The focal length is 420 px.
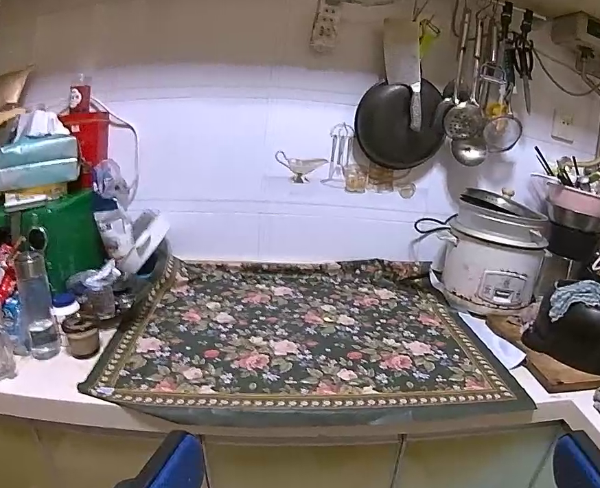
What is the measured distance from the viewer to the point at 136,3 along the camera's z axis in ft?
2.972

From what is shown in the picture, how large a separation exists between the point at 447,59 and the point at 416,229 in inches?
18.28

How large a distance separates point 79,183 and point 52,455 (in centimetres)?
58.6

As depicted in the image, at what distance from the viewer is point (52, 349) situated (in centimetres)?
67.9

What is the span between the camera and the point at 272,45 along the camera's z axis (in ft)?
3.152

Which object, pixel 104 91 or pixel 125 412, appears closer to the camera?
pixel 125 412

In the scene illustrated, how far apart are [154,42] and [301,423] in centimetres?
93.7

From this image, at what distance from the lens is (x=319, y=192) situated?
3.534ft

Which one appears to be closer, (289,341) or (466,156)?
(289,341)

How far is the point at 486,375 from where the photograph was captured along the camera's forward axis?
27.19 inches

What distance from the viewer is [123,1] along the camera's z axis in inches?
35.42

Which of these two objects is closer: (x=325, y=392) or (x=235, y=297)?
(x=325, y=392)

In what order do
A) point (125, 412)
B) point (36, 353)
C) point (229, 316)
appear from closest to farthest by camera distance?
point (125, 412) → point (36, 353) → point (229, 316)

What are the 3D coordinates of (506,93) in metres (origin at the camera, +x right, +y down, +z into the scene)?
(0.492, -0.397, 0.924)

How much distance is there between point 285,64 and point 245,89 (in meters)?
0.113

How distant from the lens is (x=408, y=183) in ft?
3.534

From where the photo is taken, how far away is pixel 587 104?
99.5 centimetres

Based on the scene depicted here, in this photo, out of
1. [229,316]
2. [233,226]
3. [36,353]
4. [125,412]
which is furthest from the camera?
[233,226]

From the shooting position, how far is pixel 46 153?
789 millimetres

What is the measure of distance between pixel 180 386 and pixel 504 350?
62.6cm

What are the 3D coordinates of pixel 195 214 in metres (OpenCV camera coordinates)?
(-0.273, -0.081, 1.077)

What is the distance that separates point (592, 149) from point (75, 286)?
1409 millimetres

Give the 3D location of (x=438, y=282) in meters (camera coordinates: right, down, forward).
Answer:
(0.345, 0.093, 1.014)
